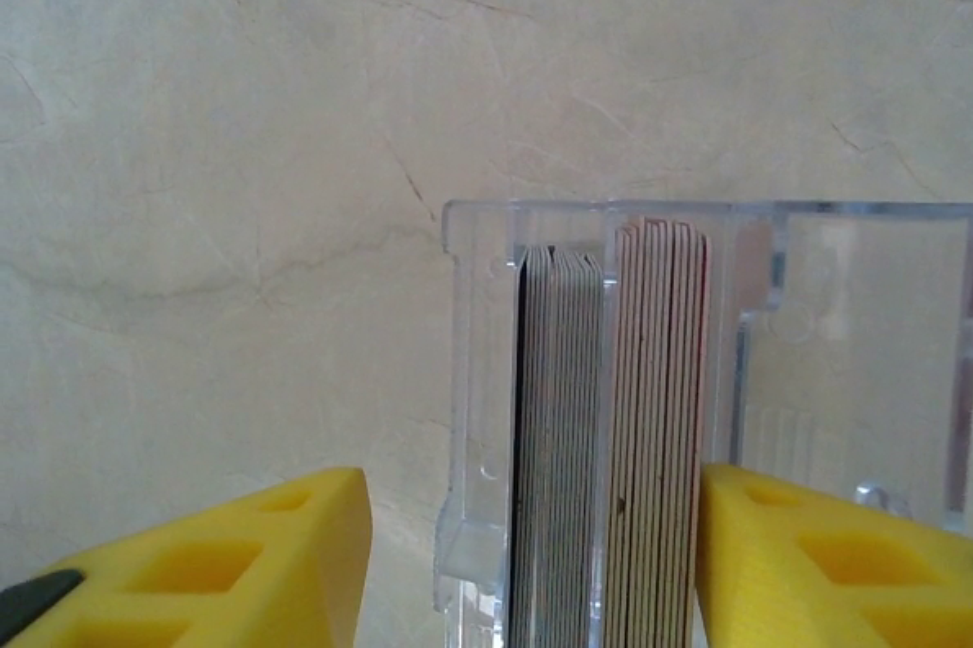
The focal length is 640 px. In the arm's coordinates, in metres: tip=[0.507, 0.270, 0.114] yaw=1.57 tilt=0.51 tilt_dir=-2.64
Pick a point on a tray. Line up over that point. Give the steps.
Tray: at (860, 339)
Going straight down, the gripper lands at: (529, 493)
Gap right in the picture ~ 0.065 m
Gap up in the picture ~ 0.011 m
Picture right, in the arm's axes = (cos(yaw), sin(yaw)) = (cos(1.57), sin(1.57)) = (0.001, 1.000)
Picture up, in the arm's axes = (-sin(yaw), cos(yaw)) = (-1.000, 0.001)
Move = gap right * picture right + gap up * picture up = 0.065 * (0.001, 1.000) + 0.011 * (-1.000, 0.001) = (-0.011, 0.065) m
Goal = tip + move = (0.507, 0.270) + (-0.011, 0.065) = (0.496, 0.335) m
Distance to move = sqrt((-0.011)**2 + 0.065**2) = 0.066 m
Lined up to begin with (within 0.02 m)? 0.066 >= 0.02, so no
